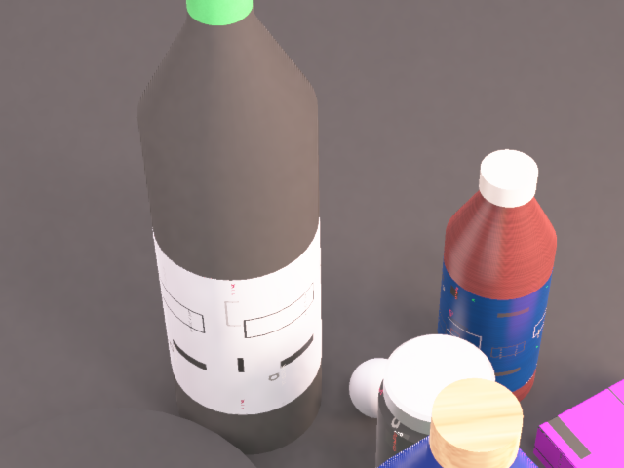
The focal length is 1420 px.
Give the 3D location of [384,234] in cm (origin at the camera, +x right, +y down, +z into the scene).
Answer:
(4.9, 0.0, 94.8)

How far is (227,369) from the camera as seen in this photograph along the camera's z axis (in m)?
0.770

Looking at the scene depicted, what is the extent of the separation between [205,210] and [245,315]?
7.9 centimetres

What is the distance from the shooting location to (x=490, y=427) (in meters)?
0.463

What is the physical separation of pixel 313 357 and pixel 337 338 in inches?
3.44

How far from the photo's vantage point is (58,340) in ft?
2.919

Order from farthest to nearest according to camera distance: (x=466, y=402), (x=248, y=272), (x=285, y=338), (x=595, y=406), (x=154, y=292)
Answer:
(x=154, y=292) > (x=595, y=406) > (x=285, y=338) > (x=248, y=272) > (x=466, y=402)

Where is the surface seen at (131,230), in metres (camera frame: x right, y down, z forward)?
(-0.122, -0.002, 0.954)

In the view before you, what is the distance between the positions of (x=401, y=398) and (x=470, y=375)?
0.126ft

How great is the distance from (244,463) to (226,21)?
0.280m

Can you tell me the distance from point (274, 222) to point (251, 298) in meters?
0.053

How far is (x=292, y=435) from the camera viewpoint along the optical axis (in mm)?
830

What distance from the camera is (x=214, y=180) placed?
66.5 cm

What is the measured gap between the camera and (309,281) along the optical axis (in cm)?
75.0

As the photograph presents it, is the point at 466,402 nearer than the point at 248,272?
Yes

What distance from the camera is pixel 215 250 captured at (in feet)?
2.297

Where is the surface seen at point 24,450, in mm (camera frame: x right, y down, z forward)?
(-165, 124, 812)

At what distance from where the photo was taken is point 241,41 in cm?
64.2

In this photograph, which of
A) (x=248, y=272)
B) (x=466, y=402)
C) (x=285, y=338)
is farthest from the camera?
(x=285, y=338)

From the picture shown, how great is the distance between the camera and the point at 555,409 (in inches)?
33.41

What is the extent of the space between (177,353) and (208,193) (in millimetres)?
148

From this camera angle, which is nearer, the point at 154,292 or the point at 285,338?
the point at 285,338

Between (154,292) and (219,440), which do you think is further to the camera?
(154,292)
